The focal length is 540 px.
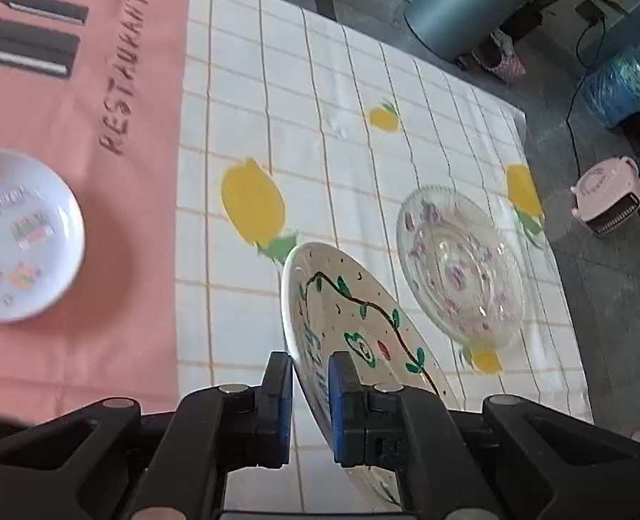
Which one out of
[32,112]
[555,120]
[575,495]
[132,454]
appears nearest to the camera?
[575,495]

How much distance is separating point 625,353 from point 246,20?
4.734ft

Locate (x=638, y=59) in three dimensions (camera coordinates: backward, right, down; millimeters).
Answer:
(-1917, 1400, -860)

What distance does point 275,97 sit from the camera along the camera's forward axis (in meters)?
0.396

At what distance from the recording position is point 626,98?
2.002 meters

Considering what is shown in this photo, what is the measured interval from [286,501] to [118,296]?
0.141 m

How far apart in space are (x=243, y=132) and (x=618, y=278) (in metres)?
1.576

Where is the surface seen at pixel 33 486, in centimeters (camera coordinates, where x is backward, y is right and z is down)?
(-6.2, -4.0, 3.2)

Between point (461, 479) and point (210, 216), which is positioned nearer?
point (461, 479)

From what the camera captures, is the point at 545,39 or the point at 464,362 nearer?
the point at 464,362

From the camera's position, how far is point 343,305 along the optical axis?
0.597ft

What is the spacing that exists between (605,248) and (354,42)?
4.633ft

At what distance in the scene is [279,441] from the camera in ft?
0.332

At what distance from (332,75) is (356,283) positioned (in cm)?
31.5

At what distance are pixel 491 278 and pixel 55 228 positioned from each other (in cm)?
34.9

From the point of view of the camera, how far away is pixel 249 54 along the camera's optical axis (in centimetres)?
40.4

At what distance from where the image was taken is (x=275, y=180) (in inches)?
14.27

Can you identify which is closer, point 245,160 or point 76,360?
point 76,360

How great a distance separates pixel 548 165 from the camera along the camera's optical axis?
5.174ft

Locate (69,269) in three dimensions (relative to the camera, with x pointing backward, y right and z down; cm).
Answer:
(-24.6, -12.5, 0.6)

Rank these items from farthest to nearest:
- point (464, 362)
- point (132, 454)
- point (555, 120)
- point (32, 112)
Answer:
point (555, 120) → point (464, 362) → point (32, 112) → point (132, 454)

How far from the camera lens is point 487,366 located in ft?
1.321

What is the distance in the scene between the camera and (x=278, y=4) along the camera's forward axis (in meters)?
0.459
